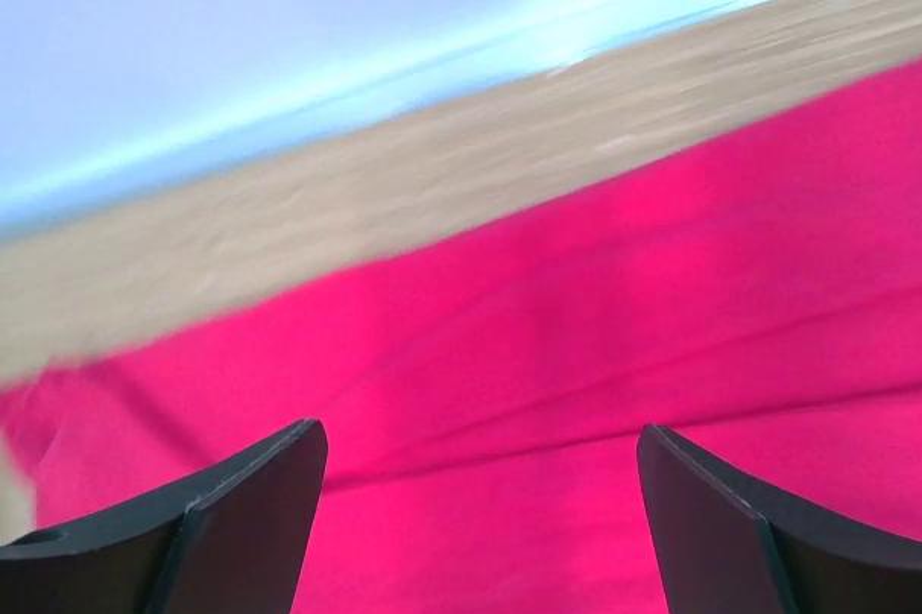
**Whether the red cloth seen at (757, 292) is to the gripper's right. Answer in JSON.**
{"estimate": true}

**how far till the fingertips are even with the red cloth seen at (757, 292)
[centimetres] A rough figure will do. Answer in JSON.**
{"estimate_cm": 13}

